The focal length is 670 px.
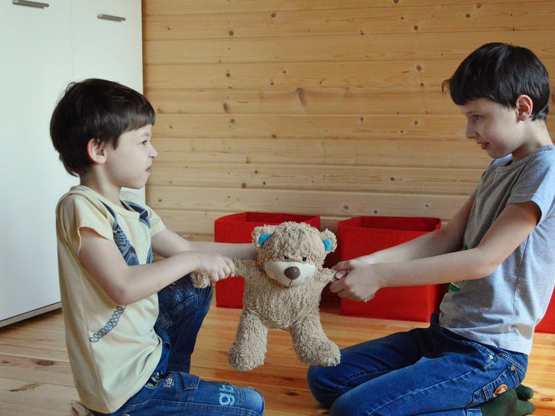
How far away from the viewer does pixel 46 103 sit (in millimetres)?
2243

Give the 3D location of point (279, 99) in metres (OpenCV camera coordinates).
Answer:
(0.01, -0.43, 2.65)

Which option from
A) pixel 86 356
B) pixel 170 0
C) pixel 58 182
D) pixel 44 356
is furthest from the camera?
pixel 170 0

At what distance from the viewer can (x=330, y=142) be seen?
2613 millimetres

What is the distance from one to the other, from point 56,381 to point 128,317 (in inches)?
25.3

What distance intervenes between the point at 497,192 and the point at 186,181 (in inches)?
65.6

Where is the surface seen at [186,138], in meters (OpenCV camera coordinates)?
(-0.38, -0.29, 2.81)

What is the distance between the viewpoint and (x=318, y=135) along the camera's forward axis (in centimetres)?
263

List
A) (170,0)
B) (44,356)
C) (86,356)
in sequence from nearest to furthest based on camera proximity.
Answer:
1. (86,356)
2. (44,356)
3. (170,0)

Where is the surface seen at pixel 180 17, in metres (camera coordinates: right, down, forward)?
(-0.40, -0.78, 2.76)

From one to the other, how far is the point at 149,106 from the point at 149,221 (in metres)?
0.26

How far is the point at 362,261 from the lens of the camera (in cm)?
143

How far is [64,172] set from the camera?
235cm

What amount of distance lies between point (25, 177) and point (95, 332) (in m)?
1.16

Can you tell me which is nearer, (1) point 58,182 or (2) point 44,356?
(2) point 44,356

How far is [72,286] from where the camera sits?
47.9 inches

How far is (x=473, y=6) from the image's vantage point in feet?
7.81

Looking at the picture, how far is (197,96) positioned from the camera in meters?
2.77

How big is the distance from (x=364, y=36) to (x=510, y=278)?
143 cm

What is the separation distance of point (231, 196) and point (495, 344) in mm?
1611

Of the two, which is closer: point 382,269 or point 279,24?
point 382,269

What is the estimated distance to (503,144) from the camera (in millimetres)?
1354
